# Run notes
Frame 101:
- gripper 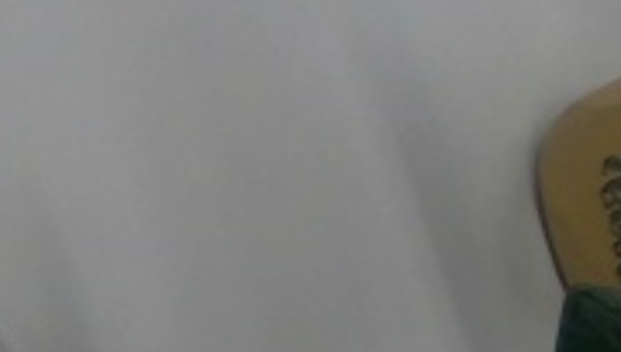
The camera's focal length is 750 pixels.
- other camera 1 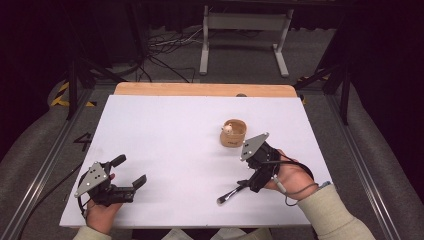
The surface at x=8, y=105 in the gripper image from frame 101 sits 19.5 cm from the camera.
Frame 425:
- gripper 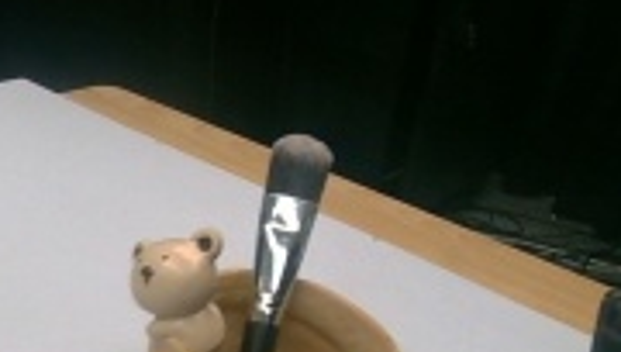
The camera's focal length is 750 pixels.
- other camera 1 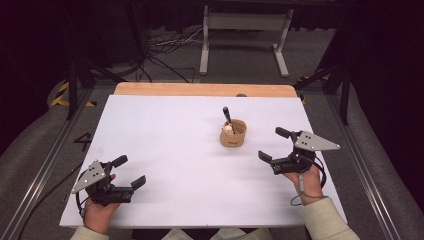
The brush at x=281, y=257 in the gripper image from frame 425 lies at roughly 25.9 cm from the camera.
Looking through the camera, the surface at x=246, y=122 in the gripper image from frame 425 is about 174.8 cm away.
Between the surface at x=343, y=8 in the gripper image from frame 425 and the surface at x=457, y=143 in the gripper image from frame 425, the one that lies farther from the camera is the surface at x=457, y=143 in the gripper image from frame 425.
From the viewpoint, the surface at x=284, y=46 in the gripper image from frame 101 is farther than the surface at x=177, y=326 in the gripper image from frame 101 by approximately 3.8 cm.
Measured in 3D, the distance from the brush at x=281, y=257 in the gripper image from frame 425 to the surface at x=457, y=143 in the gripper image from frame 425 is 169.5 cm.
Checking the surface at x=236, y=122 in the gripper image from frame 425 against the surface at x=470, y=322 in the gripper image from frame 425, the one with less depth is the surface at x=470, y=322 in the gripper image from frame 425.
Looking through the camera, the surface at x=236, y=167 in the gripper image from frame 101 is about 21.1 cm away.
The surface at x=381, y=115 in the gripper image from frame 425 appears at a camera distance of 167.8 cm.
